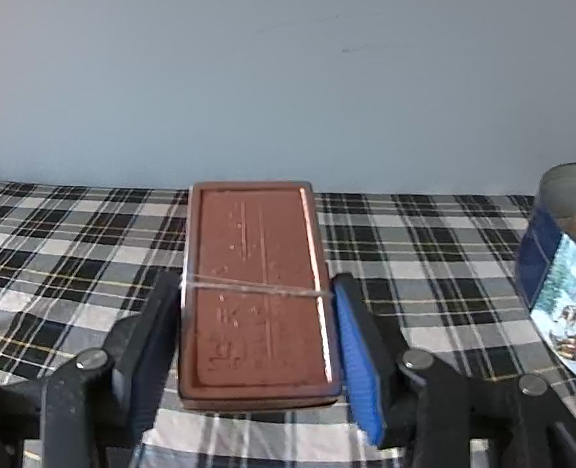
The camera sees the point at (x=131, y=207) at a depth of 349 millimetres.
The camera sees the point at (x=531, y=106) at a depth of 354 millimetres.
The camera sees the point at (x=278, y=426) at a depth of 179 millimetres.
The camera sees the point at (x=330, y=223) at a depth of 343 millimetres.
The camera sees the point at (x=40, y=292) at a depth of 241 millimetres.
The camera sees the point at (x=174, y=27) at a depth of 310 millimetres.
